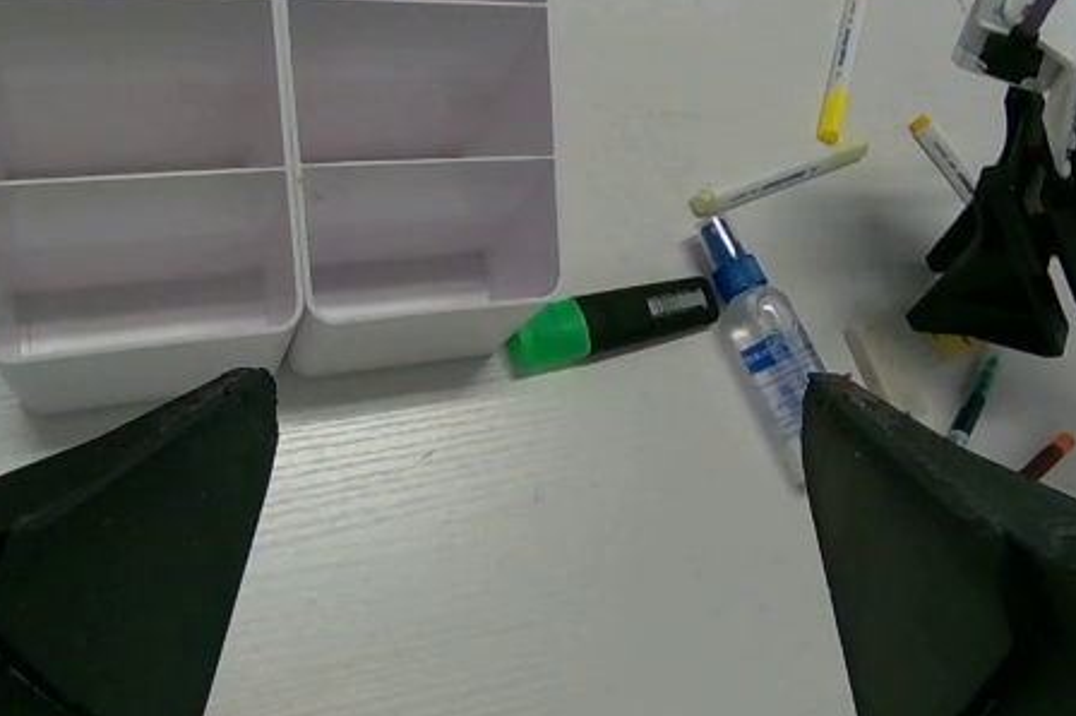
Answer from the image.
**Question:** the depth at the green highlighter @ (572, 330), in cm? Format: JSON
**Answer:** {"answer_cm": 40.7}

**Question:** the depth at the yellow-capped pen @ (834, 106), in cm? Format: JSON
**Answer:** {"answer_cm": 53.4}

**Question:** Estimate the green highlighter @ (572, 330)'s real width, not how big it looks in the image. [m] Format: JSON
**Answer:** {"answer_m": 0.027}

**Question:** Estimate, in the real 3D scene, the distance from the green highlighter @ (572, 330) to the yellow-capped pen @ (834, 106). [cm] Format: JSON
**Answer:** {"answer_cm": 22.9}

